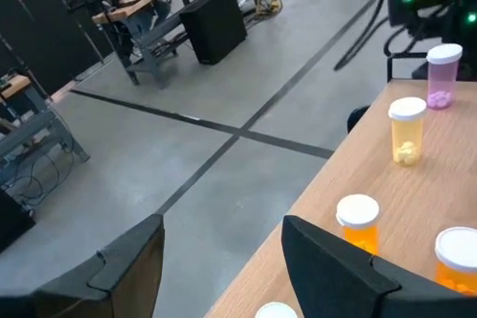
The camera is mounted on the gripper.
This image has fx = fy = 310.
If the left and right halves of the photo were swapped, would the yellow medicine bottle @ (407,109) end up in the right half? no
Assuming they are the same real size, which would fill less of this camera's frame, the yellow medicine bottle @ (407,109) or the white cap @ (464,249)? the yellow medicine bottle
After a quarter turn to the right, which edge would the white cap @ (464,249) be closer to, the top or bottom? bottom
